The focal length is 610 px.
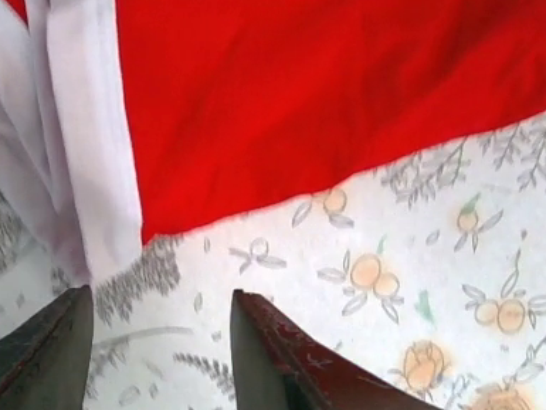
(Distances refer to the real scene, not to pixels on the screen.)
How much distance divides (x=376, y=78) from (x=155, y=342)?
123 millimetres

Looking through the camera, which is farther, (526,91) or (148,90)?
(526,91)

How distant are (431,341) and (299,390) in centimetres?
17.3

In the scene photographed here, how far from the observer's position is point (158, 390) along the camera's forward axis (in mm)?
222

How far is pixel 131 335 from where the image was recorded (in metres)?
0.218

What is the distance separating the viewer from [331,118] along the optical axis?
22.1cm

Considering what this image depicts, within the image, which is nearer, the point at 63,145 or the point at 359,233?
the point at 63,145

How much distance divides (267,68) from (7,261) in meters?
0.113

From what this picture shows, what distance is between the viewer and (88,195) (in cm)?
18.2

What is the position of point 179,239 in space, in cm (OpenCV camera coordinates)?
(-3.5, 1.2, 22.0)

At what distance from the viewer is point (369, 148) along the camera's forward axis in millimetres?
227

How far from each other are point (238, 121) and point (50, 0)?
7.2 cm

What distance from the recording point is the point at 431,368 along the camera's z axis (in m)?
0.247

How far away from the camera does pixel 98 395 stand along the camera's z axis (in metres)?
0.217

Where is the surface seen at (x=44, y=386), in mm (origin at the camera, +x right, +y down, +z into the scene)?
(-37, 29, 92)

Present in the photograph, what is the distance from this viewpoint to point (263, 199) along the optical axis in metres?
0.222

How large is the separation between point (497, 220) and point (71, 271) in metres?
0.161

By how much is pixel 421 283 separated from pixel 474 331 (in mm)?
29

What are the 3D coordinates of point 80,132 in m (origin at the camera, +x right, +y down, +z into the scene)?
(-0.058, -0.022, 0.179)

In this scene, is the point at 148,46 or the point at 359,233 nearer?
the point at 148,46

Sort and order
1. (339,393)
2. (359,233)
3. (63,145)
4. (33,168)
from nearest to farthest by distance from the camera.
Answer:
(339,393) < (63,145) < (33,168) < (359,233)

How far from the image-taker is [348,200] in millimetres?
234

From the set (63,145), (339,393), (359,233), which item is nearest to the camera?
(339,393)
